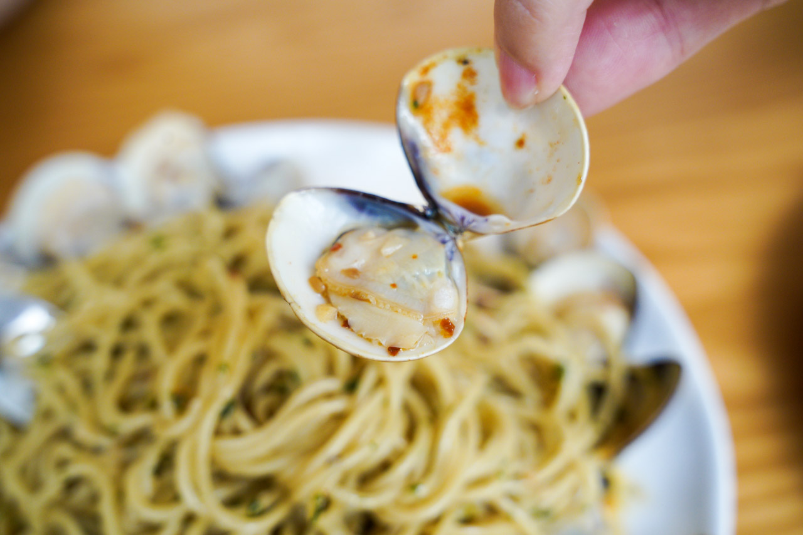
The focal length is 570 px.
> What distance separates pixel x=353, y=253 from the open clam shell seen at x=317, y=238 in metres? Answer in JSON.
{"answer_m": 0.008}
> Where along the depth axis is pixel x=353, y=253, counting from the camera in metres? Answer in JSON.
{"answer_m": 0.110}
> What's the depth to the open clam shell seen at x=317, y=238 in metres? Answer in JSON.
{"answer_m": 0.112}
